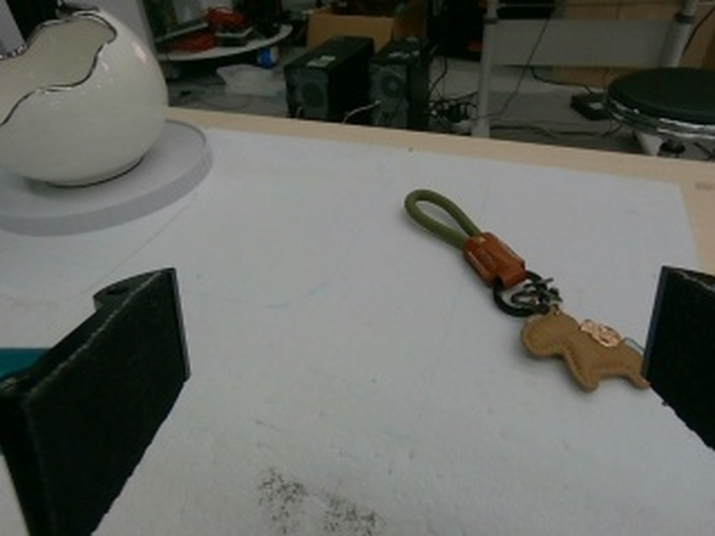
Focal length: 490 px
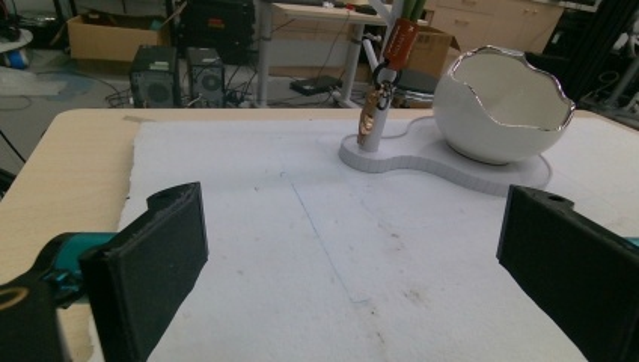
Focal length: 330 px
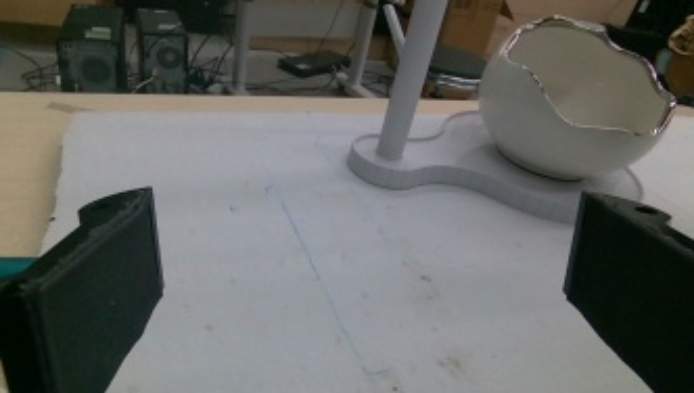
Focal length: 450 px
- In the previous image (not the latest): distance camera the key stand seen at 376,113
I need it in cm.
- 30.7 centimeters
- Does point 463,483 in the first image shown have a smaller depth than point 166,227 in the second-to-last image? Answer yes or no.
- No
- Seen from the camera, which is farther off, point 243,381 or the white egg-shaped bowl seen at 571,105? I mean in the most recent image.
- The white egg-shaped bowl seen at 571,105
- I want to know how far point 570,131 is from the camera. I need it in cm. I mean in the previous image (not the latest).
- 53.0 centimeters
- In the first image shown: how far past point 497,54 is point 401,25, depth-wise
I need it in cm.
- 68.2 centimeters
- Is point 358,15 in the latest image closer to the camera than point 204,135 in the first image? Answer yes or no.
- No
